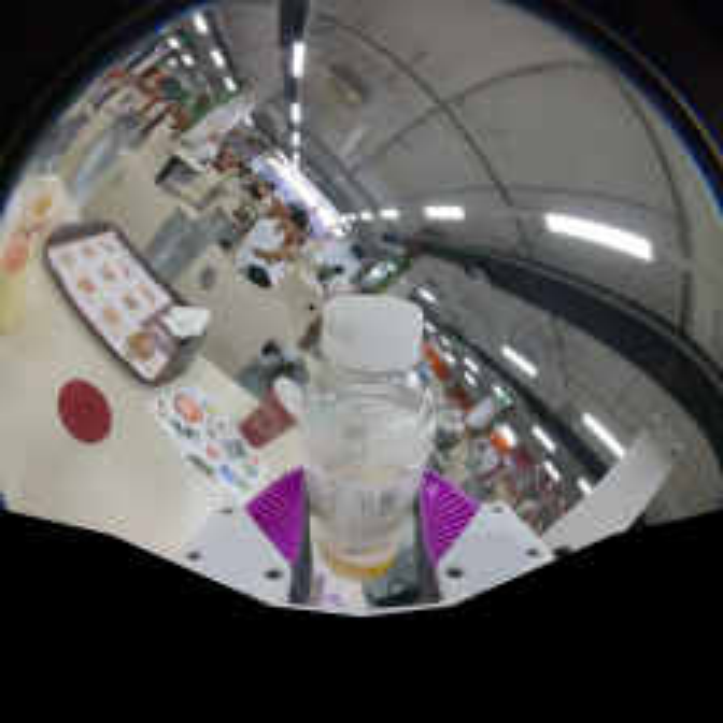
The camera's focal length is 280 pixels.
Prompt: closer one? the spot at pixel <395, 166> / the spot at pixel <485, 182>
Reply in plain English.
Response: Should be the spot at pixel <485, 182>.

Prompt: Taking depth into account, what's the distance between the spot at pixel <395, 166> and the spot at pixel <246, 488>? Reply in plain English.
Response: I get 6.03 m.

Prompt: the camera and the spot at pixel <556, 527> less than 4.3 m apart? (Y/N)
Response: Y

